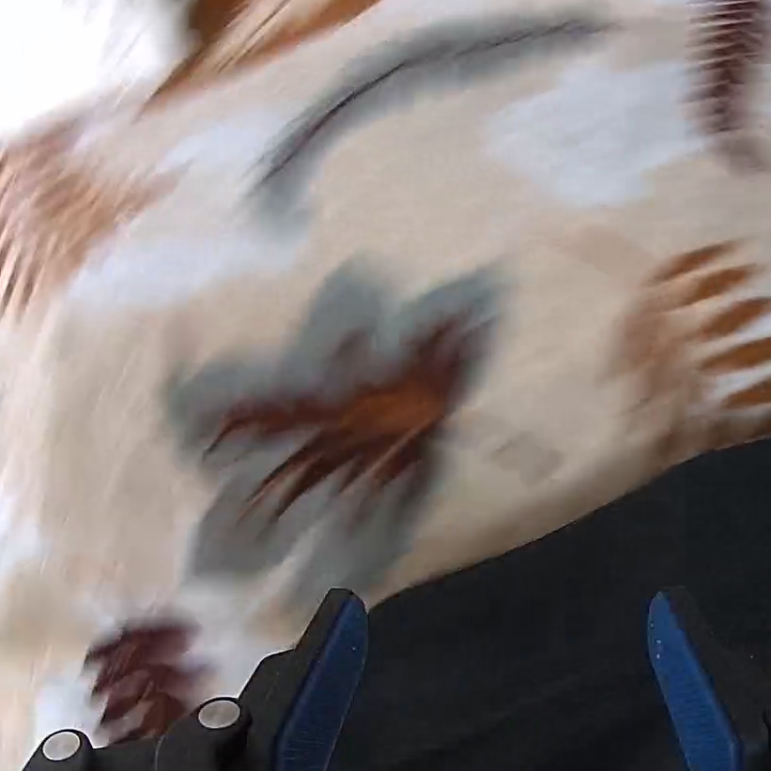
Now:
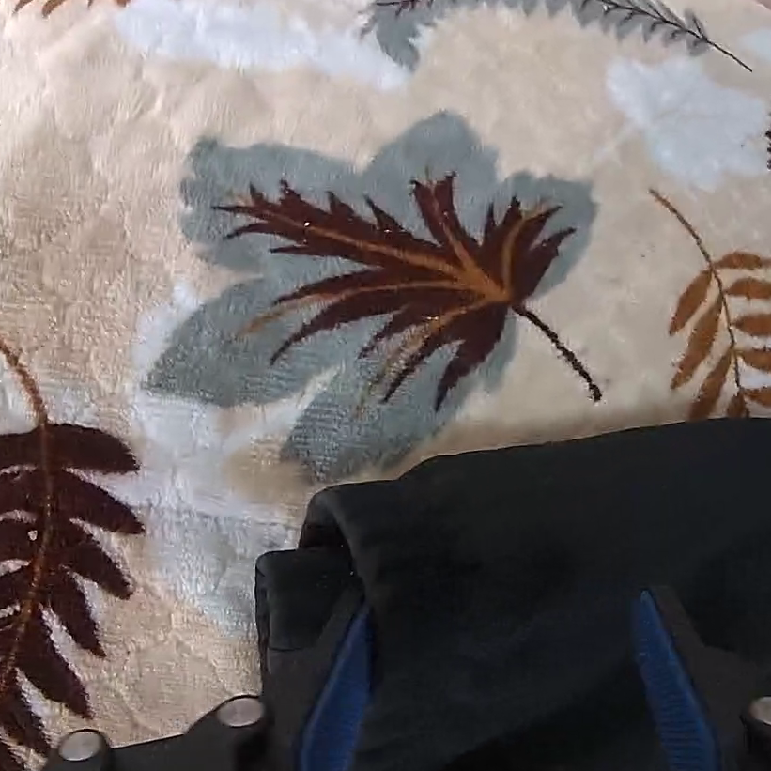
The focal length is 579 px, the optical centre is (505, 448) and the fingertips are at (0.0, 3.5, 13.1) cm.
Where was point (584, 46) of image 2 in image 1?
[462, 113]
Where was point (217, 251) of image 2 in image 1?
[201, 470]
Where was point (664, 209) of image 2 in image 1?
[583, 250]
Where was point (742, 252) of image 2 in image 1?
[684, 252]
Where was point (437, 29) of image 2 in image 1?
[319, 175]
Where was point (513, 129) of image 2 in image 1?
[409, 245]
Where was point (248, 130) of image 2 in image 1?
[193, 358]
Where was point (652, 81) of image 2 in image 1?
[544, 111]
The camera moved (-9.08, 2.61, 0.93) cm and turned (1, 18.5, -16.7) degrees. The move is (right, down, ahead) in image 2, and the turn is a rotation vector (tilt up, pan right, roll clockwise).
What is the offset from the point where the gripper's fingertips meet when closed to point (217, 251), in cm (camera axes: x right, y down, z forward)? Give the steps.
Same point in image 1: (201, 470)
Lens distortion: significant, but it mostly cancels in the depth
Corrected for the turn = (201, 470) rotated by (-1, -18.5, 16.7) degrees = (-88, 343)
Parallax in x = -88 - 217 = -305 px
Pixels from centre = -88 - 505 = -593 px
Depth = (focal length * move right - pixels from centre * move ahead) / parallax = (579 * (-9.08) - (-593) * 0.93) / (-305) = (-5257.32 - (-551.49)) / (-305) = -4705.83 / (-305) = 15.4 cm
Right of the camera ≈ -8.8 cm
Down from the camera ≈ -6.0 cm
From the fingertips = (right, down, depth) - fingertips = (-8.8, -6.0, 15.4) - (0.0, 3.5, 13.1) = (-8.8, -9.5, 2.3) cm
Between the fingers? no
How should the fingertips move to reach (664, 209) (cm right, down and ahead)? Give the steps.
Same point in image 1: (583, 250)
Lens distortion: significant, but it mostly cancels in the depth
Corrected for the turn = (583, 250) rotated by (-1, -18.5, 16.7) degrees = (449, 266)
Parallax in x = 449 - 664 = -215 px
Pixels from centre = 449 - 505 = -56 px
Depth = (focal length * move right - pixels from centre * move ahead) / parallax = (579 * (-9.08) - (-56) * 0.93) / (-215) = (-5257.32 - (-52.08)) / (-215) = -5205.24 / (-215) = 24.2 cm
Right of the camera ≈ 7.3 cm
Down from the camera ≈ -10.9 cm
From the fingertips = (right, down, depth) - fingertips = (7.3, -10.9, 24.2) - (0.0, 3.5, 13.1) = (7.3, -14.4, 11.1) cm
Between the fingers? no
